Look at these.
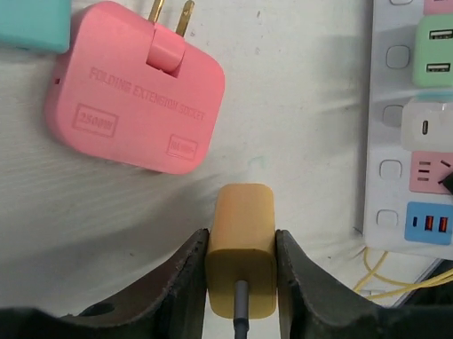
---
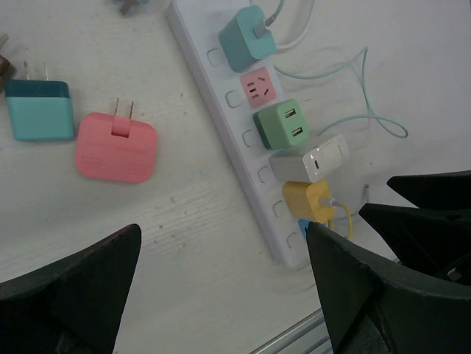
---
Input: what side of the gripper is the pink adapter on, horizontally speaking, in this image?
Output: Left
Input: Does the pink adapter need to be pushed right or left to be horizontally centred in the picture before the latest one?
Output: Right
